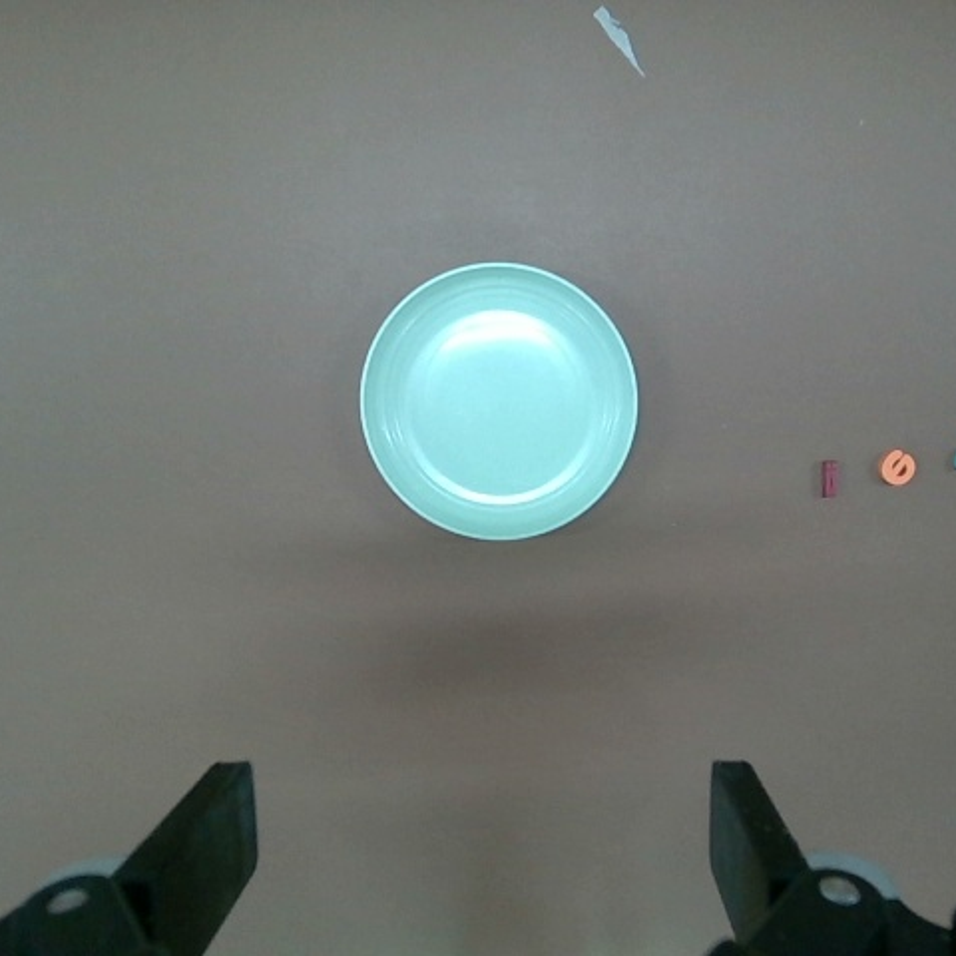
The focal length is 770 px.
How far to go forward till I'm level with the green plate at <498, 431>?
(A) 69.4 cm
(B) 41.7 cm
(B) 41.7 cm
